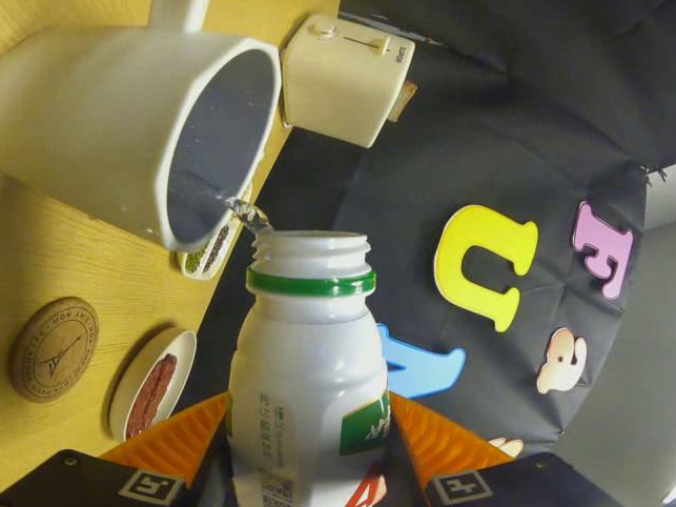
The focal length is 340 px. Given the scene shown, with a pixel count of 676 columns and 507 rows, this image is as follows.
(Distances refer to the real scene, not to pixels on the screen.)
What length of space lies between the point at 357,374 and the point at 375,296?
68.5 cm

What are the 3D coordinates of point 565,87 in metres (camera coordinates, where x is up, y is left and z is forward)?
(0.656, -0.801, 0.865)

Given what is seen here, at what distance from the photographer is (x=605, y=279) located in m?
0.960

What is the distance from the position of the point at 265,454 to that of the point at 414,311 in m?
0.731

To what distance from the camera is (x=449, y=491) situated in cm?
6.3

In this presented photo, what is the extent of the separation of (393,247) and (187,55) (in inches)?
29.45

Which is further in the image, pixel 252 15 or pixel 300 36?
pixel 300 36

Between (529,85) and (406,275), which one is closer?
(406,275)

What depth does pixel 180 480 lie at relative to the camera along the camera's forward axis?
64mm

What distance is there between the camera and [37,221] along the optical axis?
0.129 metres

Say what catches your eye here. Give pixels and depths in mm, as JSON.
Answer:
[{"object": "cream toaster", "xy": [345, 78], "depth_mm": 373}, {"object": "round cork coaster", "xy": [55, 349], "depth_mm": 160}, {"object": "white plastic bottle", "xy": [310, 394], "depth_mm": 90}, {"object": "white cup", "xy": [126, 129], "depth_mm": 63}]

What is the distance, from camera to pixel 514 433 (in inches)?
32.54

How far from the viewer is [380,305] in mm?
773

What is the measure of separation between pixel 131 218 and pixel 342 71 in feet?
1.267

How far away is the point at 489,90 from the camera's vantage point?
36.14 inches

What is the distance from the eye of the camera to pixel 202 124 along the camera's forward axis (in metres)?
0.120

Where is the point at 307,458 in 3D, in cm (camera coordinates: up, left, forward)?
(-7.3, 0.8, 8.9)

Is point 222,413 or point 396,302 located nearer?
point 222,413
